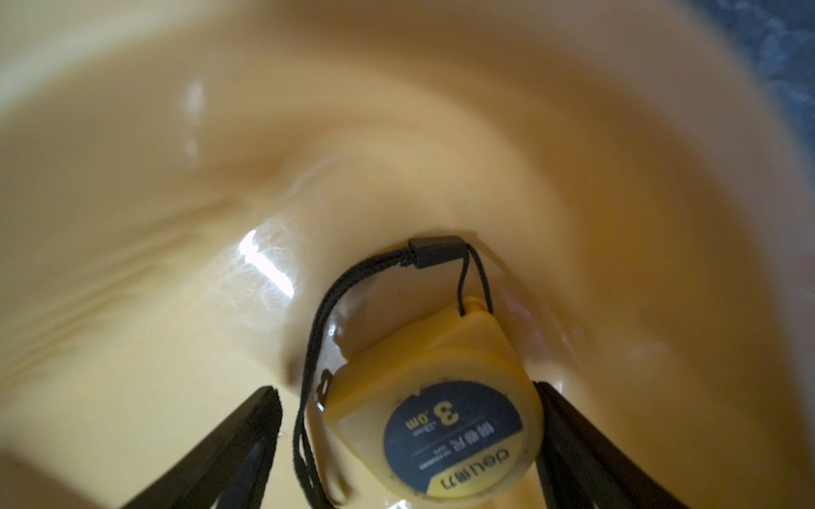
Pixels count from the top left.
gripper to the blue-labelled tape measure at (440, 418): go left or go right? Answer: Right
